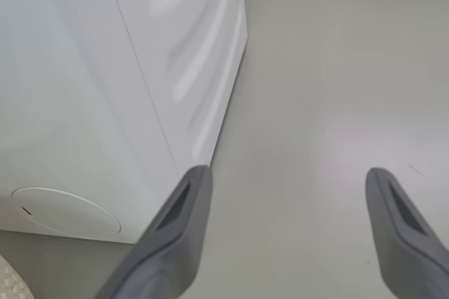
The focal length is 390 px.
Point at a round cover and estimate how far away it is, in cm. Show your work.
Pixel: (65, 212)
Edge pixels: (14, 191), (116, 235)
Apparent span = √((116 − 14)² + (235 − 191)²) = 111 px
Real span ≈ 10.5 cm
Distance from the camera = focal length × real span / apparent span = 390 × 10.5 / 111 = 36.9 cm
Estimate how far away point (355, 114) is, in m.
0.56
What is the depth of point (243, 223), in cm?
45.0
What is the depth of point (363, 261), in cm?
41.1
